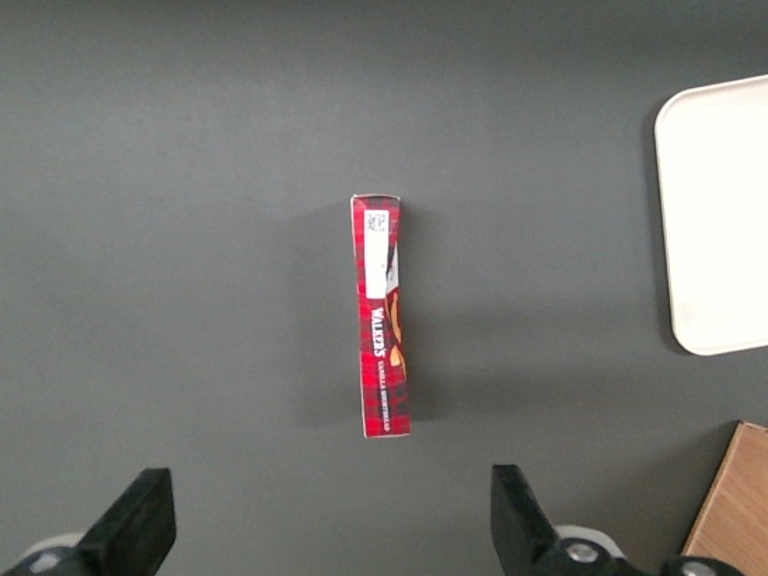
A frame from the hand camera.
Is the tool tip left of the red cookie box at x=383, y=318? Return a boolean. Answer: True
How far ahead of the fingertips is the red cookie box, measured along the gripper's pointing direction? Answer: 315 mm
